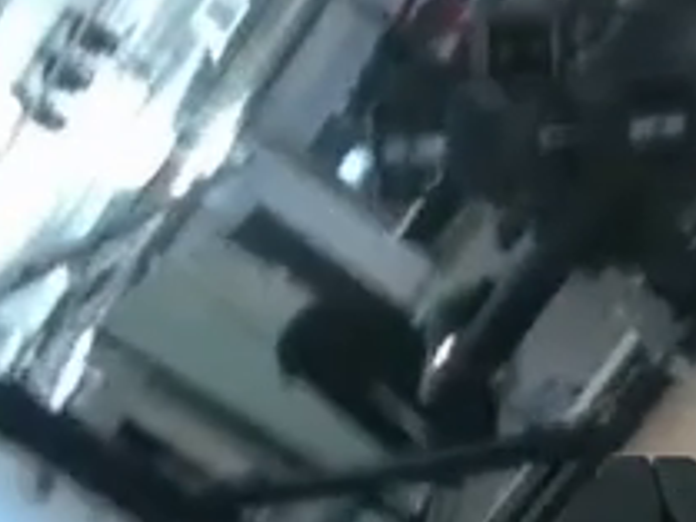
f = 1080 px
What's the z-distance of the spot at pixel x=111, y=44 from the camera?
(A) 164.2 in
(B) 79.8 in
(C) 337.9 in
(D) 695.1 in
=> (A) 164.2 in
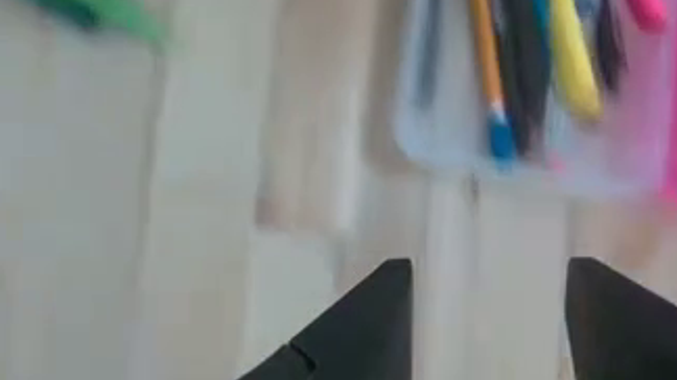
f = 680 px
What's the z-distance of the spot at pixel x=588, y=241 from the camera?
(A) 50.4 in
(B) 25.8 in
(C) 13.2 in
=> (C) 13.2 in
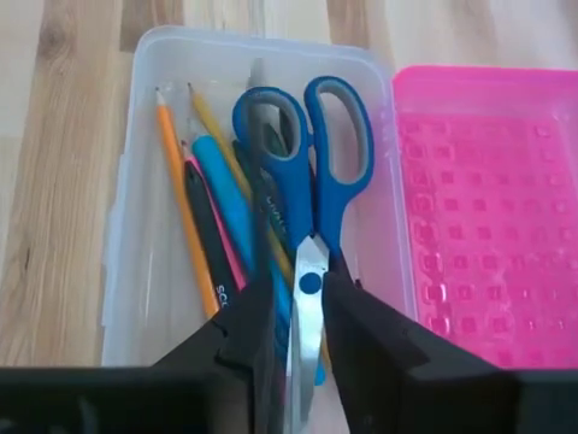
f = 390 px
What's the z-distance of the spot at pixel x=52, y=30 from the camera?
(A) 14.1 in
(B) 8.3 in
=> (B) 8.3 in
